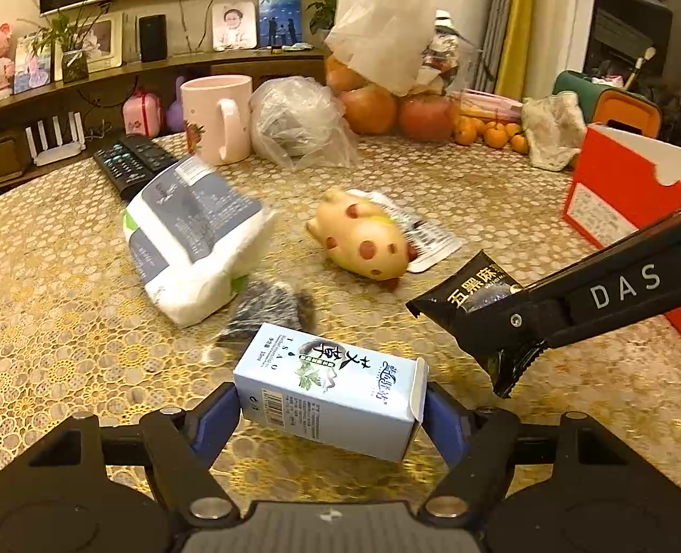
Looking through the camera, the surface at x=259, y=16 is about 153 cm away.
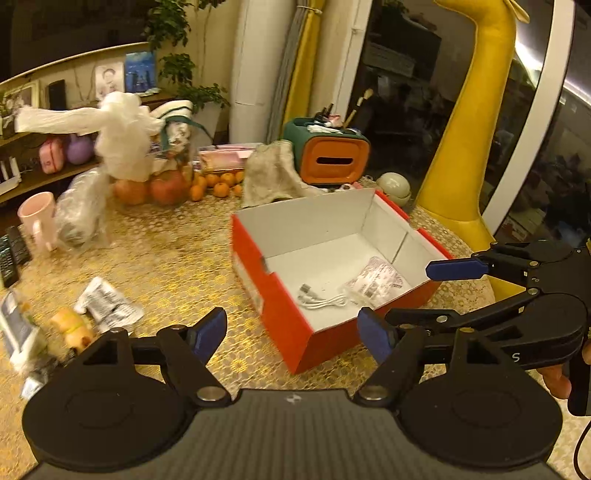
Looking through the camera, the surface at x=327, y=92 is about 150 cm away.
